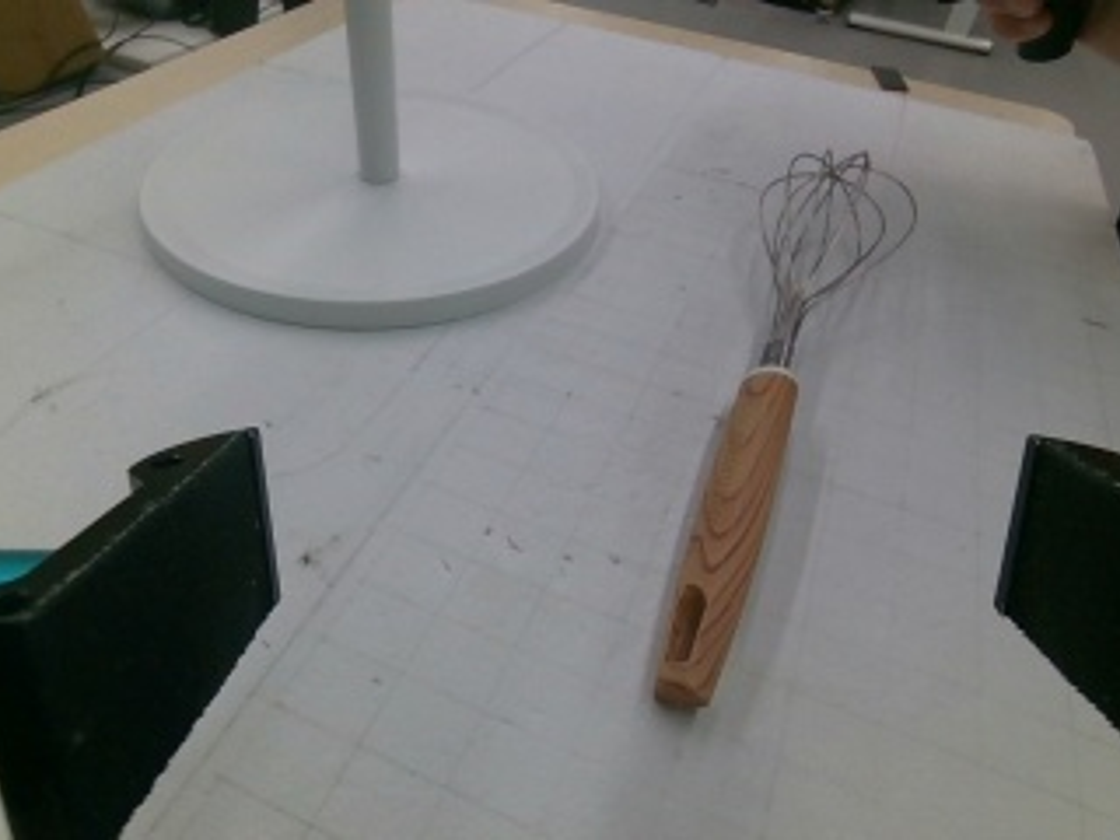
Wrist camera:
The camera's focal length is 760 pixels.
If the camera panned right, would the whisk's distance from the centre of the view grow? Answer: no
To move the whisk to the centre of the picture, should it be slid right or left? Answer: left
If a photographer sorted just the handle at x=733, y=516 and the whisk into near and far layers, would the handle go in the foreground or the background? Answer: the foreground
